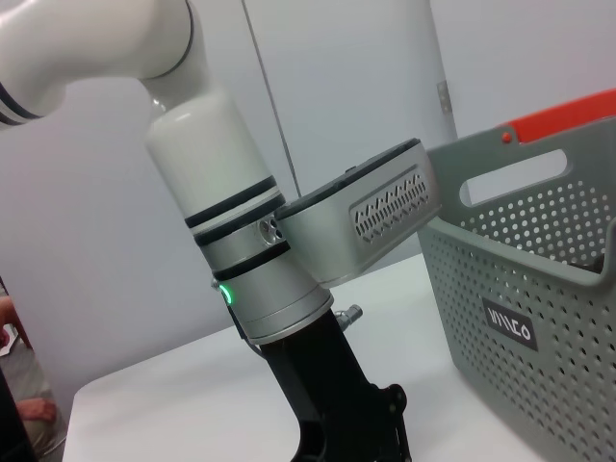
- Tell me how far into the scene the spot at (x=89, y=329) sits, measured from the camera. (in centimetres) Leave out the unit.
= 82.4
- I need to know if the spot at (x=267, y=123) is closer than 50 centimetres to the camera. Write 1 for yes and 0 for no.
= 0
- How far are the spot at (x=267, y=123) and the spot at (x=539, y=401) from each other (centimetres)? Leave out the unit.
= 56.8
